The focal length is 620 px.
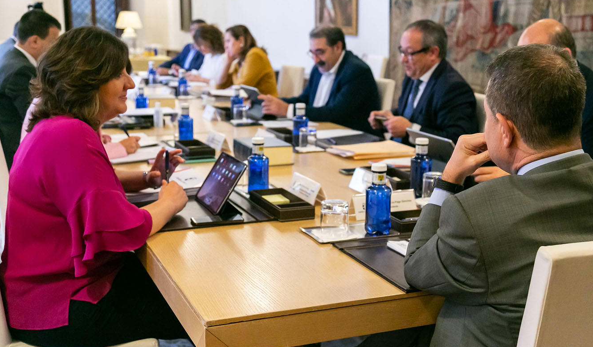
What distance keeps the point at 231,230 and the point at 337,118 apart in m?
2.29

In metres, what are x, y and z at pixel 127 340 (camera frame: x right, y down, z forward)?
(-0.45, 0.44, 1.66)

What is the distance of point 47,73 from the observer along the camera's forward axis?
5.59 ft

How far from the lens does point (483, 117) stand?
3.10m

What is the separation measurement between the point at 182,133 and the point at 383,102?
152 centimetres

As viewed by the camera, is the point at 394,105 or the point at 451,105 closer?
the point at 451,105

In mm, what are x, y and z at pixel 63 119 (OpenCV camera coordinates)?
(-602, -139, 1622)

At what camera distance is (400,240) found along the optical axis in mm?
1680

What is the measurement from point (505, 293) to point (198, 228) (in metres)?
0.92

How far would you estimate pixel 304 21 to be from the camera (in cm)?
735

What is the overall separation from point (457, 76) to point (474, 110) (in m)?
0.24

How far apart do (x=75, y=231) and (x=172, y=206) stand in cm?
33

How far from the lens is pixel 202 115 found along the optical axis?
4152mm

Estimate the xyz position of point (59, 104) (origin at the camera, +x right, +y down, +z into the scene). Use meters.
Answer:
(-0.63, -0.19, 1.68)

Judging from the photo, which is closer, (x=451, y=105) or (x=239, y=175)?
(x=239, y=175)

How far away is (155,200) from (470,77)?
332 cm

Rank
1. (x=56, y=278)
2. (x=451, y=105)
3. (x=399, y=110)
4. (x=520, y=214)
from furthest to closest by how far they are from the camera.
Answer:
(x=399, y=110) → (x=451, y=105) → (x=56, y=278) → (x=520, y=214)

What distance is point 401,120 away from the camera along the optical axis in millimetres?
3268

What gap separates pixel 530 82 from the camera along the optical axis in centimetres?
120

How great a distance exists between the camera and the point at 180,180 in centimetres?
232

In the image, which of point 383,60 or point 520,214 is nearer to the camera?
point 520,214

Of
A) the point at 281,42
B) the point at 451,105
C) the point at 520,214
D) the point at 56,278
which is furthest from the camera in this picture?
the point at 281,42

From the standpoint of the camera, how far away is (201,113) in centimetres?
427
